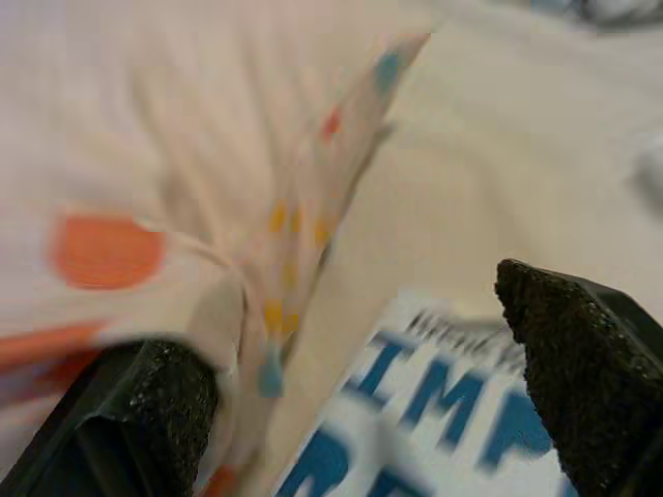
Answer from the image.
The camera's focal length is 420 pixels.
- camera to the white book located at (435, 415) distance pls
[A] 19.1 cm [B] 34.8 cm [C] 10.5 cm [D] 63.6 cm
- A
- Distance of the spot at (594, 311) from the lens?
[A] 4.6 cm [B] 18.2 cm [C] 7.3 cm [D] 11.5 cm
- C
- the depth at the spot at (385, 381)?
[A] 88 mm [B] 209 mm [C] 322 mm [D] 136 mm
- B
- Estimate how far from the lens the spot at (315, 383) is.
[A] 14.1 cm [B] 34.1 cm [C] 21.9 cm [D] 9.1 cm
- C
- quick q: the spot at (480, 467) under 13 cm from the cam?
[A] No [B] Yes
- A
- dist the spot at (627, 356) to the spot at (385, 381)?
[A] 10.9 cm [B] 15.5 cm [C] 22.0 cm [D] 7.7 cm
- B
